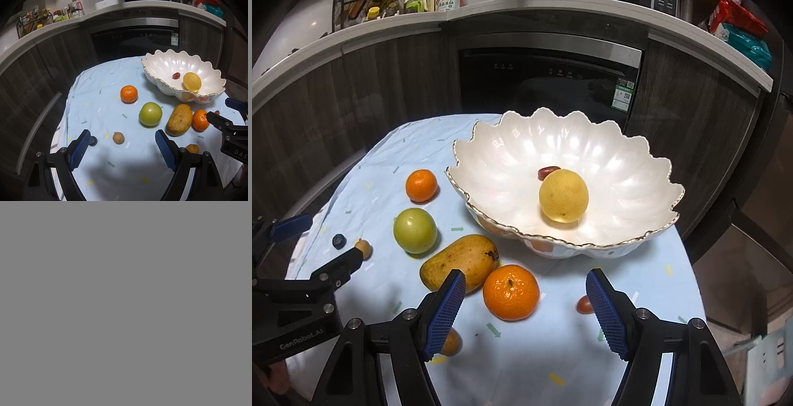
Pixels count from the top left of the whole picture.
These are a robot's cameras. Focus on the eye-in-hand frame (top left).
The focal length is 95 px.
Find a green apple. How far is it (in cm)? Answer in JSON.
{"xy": [150, 116], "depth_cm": 16.7}
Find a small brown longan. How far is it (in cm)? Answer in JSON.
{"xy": [118, 137], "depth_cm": 16.9}
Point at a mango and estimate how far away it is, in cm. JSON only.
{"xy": [179, 119], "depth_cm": 15.6}
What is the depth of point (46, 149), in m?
0.375
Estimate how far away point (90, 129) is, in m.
0.205
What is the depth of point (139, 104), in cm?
23.7
